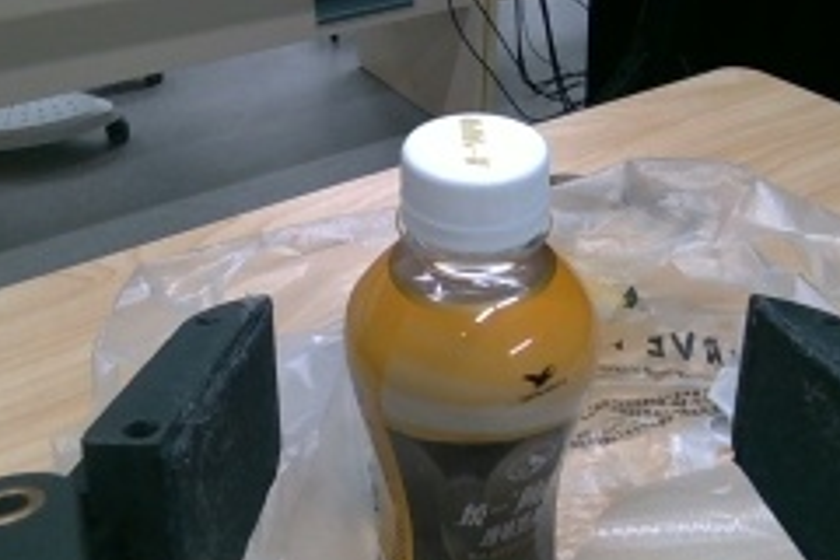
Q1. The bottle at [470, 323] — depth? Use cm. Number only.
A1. 15.5

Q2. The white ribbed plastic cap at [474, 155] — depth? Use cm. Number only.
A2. 14.8

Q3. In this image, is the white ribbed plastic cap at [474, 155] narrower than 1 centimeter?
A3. no

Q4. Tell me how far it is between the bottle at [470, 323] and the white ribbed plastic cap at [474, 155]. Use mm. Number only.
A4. 34

